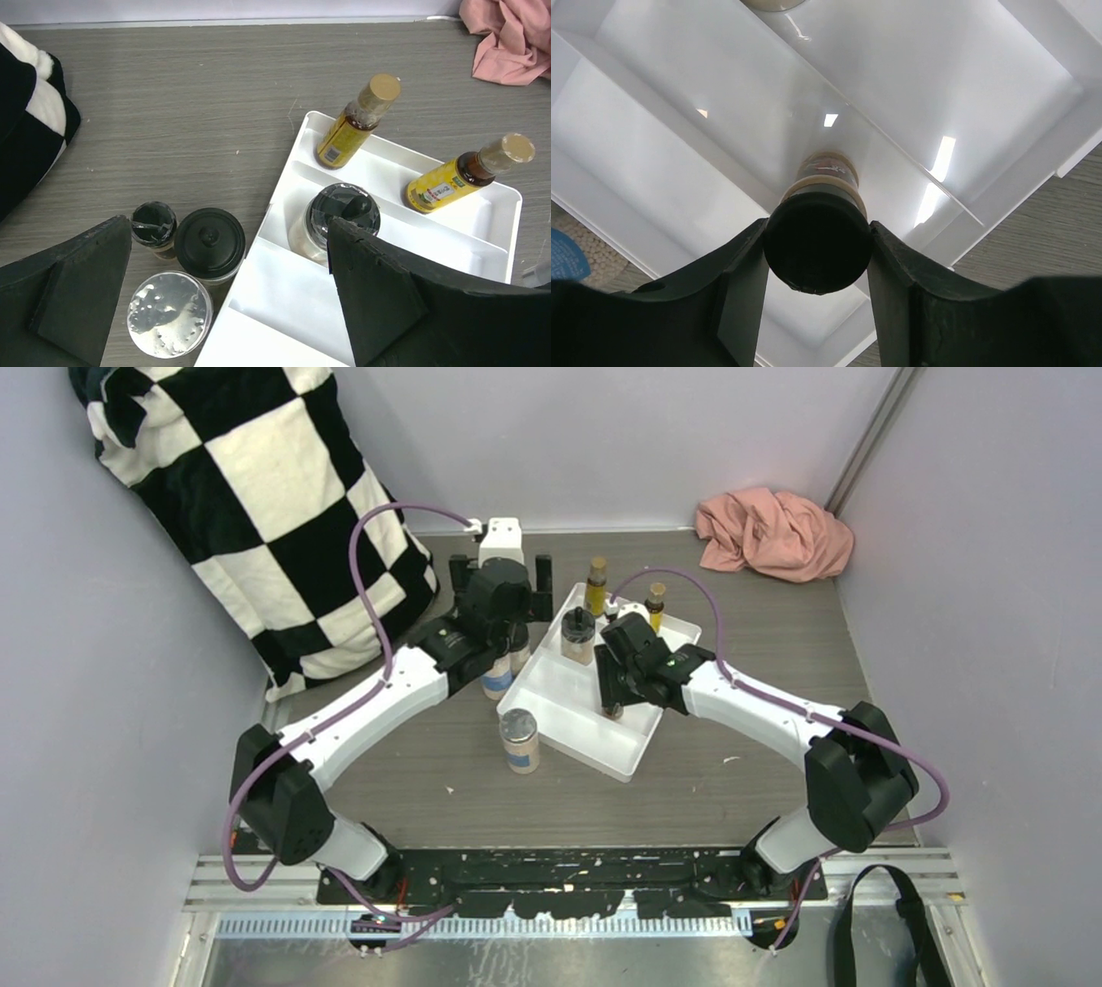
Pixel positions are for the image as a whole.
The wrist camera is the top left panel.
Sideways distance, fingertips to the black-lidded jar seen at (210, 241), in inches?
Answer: 0.7 in left
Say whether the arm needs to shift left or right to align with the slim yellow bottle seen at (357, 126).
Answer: right
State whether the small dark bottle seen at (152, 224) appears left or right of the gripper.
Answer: left
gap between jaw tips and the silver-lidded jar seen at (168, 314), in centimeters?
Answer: 11.3 cm
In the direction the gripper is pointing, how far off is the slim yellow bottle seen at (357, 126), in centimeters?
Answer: 17.6 cm
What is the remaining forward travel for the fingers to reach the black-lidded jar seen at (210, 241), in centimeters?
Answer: 6.1 cm
